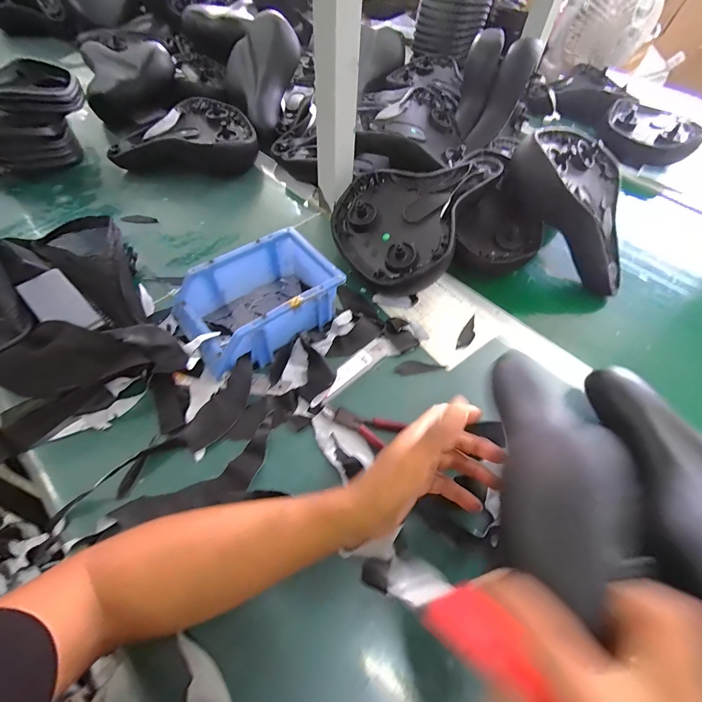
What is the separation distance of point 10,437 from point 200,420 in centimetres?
18.5

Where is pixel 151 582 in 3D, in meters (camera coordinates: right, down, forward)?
(-0.133, 0.154, 0.238)

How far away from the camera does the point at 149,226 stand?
0.574 meters

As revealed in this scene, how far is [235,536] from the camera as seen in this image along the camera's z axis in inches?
10.20

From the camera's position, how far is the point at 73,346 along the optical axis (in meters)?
0.361

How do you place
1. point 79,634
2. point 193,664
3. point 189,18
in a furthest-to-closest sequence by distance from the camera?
1. point 189,18
2. point 193,664
3. point 79,634

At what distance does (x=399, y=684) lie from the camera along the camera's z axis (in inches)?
13.38

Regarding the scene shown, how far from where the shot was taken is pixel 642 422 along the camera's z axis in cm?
35.9

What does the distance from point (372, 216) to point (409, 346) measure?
0.198 m

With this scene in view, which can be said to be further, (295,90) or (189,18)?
(189,18)

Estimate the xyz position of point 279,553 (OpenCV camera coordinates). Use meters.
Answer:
(-0.053, 0.150, 0.265)

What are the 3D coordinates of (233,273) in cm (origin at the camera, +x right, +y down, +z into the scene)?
(-14.8, -9.7, 44.9)

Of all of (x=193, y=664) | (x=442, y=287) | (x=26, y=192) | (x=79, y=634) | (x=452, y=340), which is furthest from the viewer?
(x=26, y=192)

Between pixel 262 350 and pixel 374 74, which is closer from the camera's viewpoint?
pixel 262 350

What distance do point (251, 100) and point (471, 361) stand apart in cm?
71.9

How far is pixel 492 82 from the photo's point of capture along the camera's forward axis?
0.668 metres

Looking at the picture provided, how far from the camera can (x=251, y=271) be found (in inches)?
18.37

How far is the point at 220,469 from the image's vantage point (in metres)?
0.362

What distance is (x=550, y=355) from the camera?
461 mm

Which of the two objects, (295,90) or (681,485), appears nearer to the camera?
(681,485)

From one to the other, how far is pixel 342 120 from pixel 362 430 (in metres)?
0.418

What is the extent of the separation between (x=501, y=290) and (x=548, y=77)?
2.676 feet

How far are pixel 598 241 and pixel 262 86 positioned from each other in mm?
706
